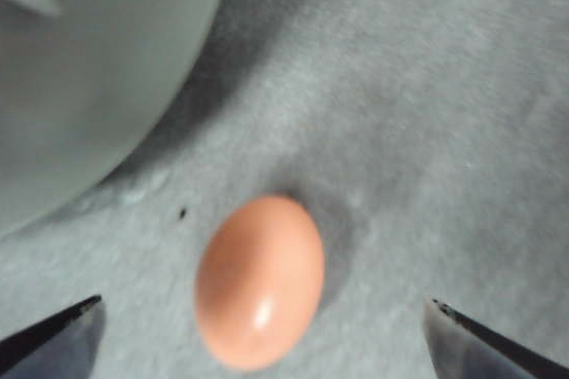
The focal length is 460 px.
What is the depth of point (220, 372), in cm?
18.2
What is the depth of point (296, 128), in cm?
18.1
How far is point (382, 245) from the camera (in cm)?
17.6
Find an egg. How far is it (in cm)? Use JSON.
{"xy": [261, 281], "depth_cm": 14.6}
